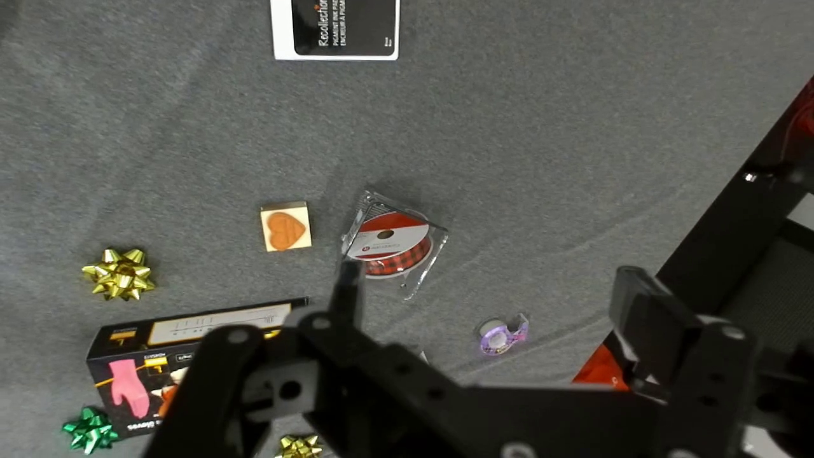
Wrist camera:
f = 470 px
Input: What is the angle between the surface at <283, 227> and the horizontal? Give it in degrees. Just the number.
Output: 4
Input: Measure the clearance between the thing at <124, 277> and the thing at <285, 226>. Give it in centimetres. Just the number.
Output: 13
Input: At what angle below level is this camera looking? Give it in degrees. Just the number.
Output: 59
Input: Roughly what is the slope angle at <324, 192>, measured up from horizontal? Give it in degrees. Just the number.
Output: 0
